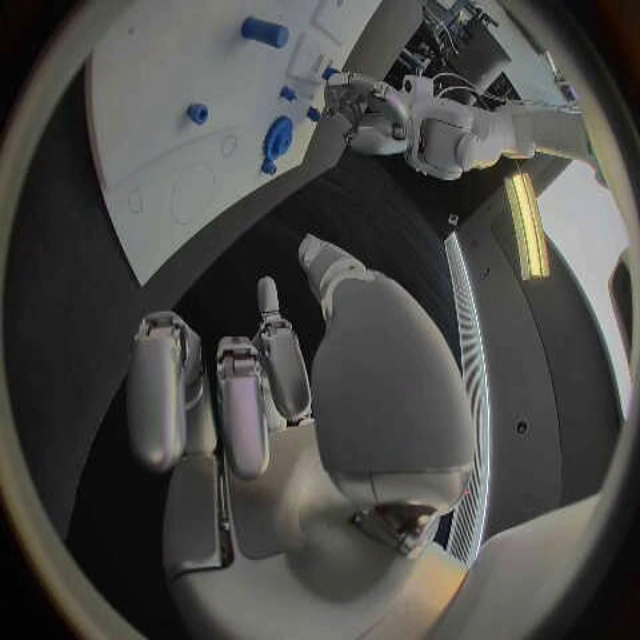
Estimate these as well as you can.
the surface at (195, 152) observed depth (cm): 12.4
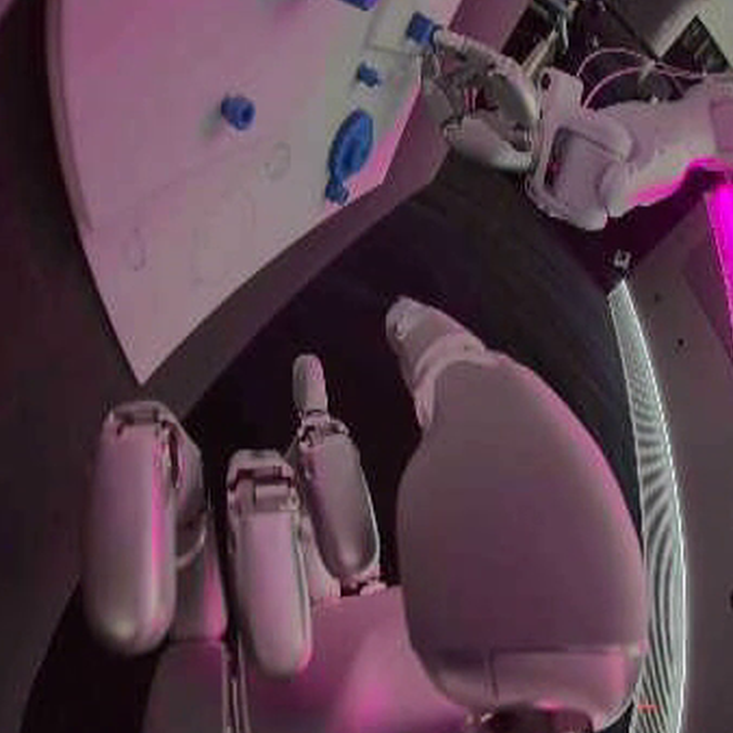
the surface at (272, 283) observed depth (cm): 32.6
